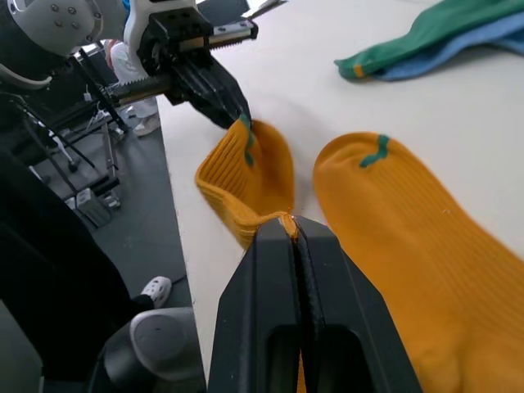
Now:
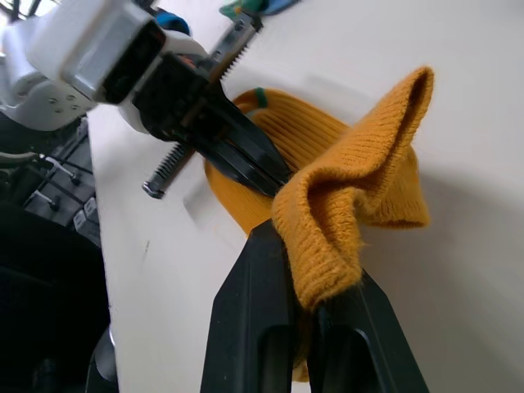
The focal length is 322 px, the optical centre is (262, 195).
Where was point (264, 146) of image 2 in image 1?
moved
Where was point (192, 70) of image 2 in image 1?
moved
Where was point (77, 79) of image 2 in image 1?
moved
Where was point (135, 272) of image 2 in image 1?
[219, 272]
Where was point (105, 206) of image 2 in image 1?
[179, 200]
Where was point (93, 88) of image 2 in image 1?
moved
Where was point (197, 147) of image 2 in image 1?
moved
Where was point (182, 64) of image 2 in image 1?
moved
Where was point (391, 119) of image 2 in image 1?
moved
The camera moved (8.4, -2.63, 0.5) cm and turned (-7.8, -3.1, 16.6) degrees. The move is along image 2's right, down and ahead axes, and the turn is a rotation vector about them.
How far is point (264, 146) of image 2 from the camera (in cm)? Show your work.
In image 1: it moved, so can't triangulate
Depth by eye ~ 16.2 cm
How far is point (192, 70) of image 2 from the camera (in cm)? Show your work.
In image 1: it moved, so can't triangulate
Depth by eye ~ 15.8 cm
